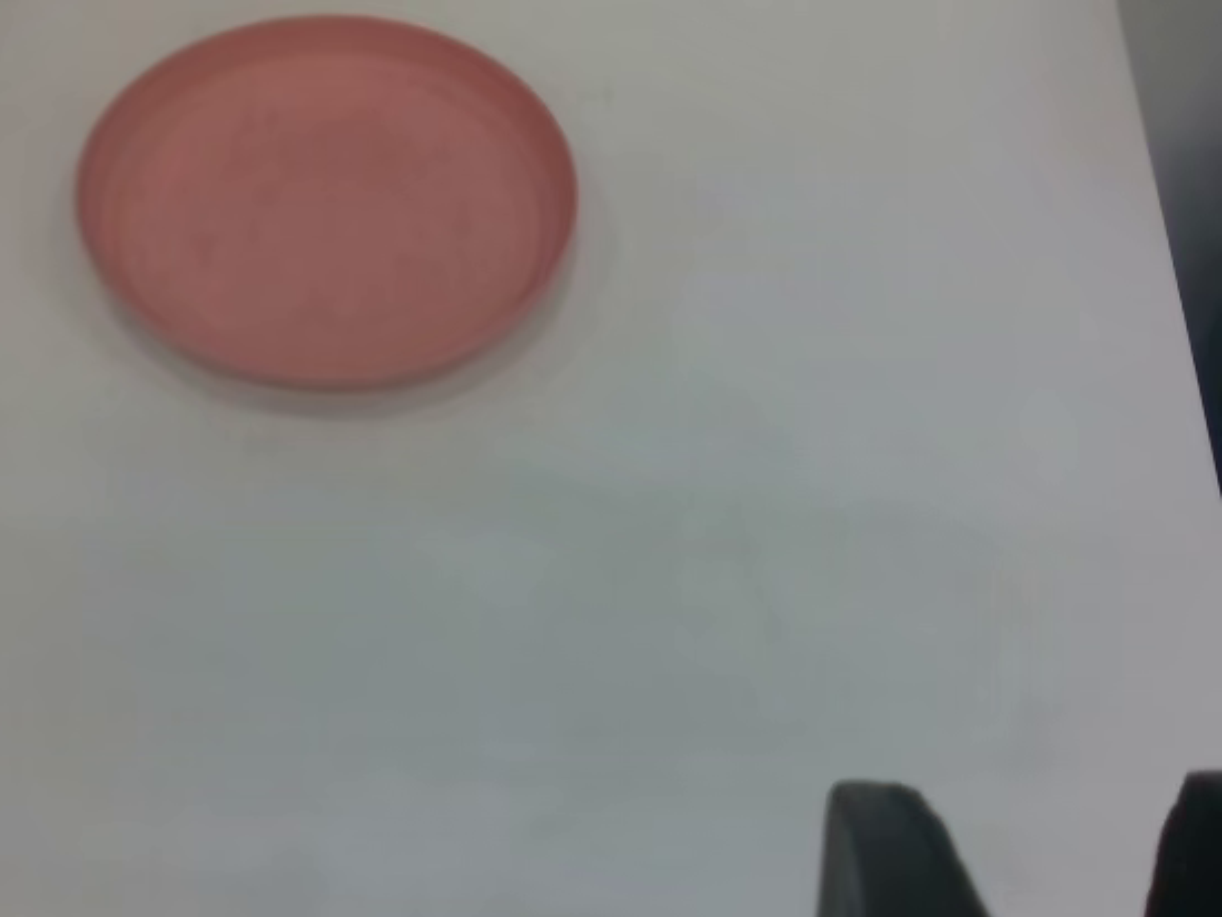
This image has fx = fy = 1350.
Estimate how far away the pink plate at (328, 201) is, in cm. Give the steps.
Real span ≈ 20.4 cm
Edge pixels: (79, 203), (575, 203)
Span in pixels = 575 - 79 = 496 px
Distance = focal length · real span / span in pixels = 1350 · 20.4 / 496 = 55.5 cm
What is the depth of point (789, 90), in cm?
62.8
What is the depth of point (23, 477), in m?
0.50
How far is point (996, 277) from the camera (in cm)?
57.6
